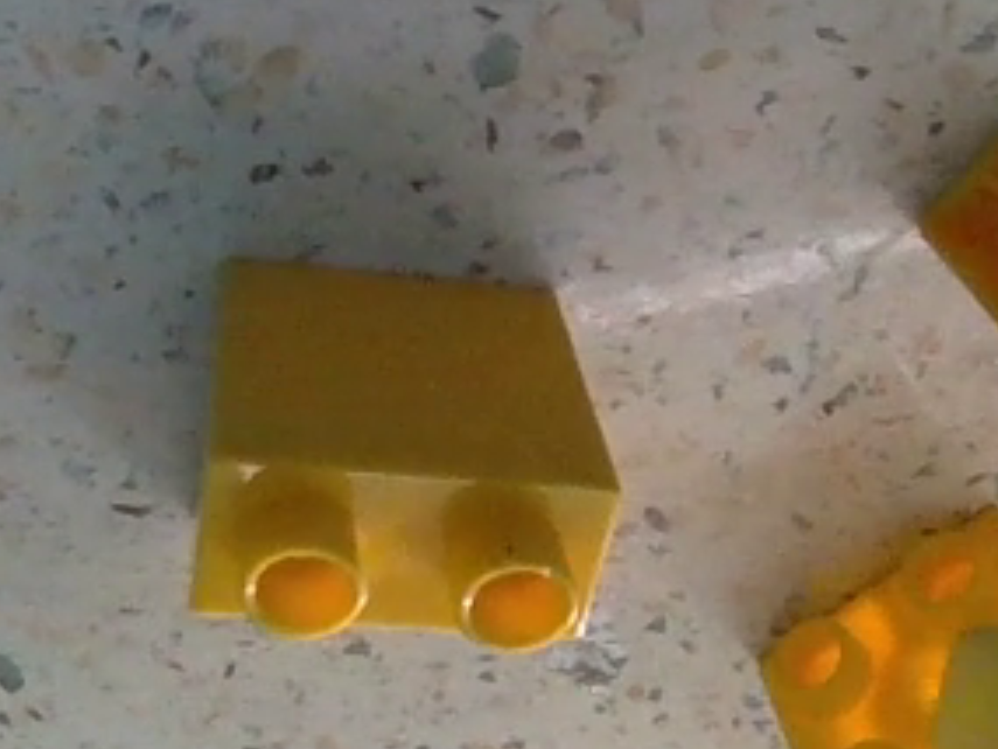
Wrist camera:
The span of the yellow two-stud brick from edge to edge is 0.032m.
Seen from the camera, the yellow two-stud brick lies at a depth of 0.105m.
